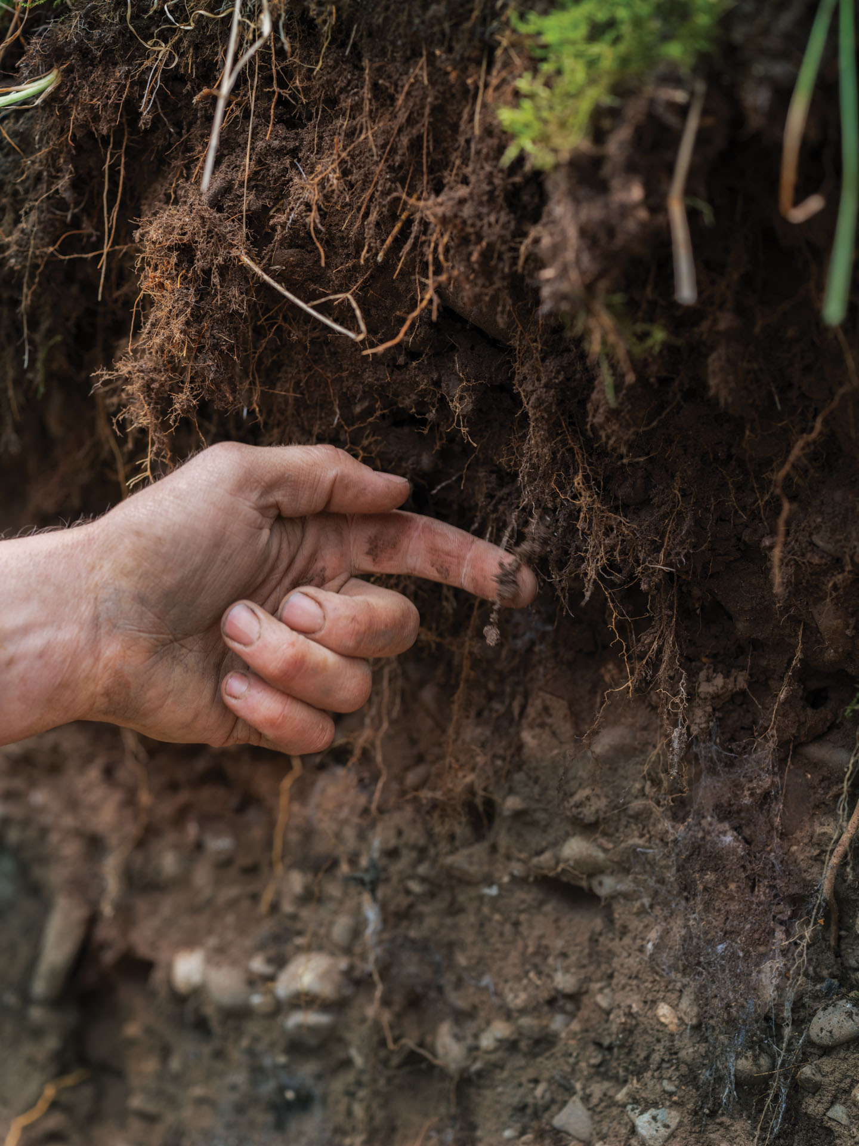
(1) Could you tell me how far apart the point at [197, 693] and the small twig near [679, 205] really are (mm)?
Solution: Around 321 millimetres.
(2) What's the camera depth reading for the small twig near [679, 205] (mm)?
Solution: Around 356 millimetres.
(3) Can you tell how far the point at [197, 693] is from the camera (mm)?
Solution: Around 508 millimetres.
